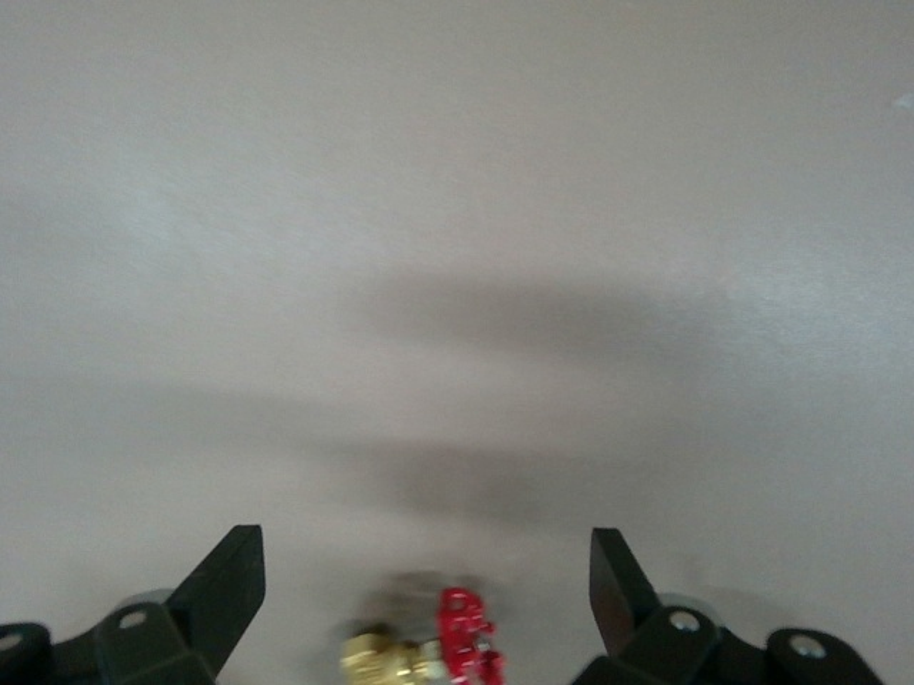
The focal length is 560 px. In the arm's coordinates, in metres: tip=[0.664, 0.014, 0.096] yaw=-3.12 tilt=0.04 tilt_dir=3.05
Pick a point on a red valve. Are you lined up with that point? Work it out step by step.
Red valve: at (471, 660)
Going straight down, the gripper lands at: (430, 458)
Offset right in the picture ≈ 0.015 m
Offset up in the picture ≈ -0.077 m
Picture right, in the arm's axes = (cos(yaw), sin(yaw)) = (cos(-3.12), sin(-3.12)) = (-1.000, -0.022)
Picture up, in the arm's axes = (-sin(yaw), cos(yaw)) = (0.022, -1.000)
Move = offset right × picture right + offset up × picture up = 0.015 × (-1.000, -0.022) + (-0.077) × (0.022, -1.000) = (-0.017, 0.077) m
Target = tip + move = (0.664, 0.014) + (-0.017, 0.077) = (0.647, 0.091) m
Distance to move = √((-0.017)² + 0.077²) = 0.079 m
Lined up (within 0.02 m)? 0.079 ≥ 0.02, so no
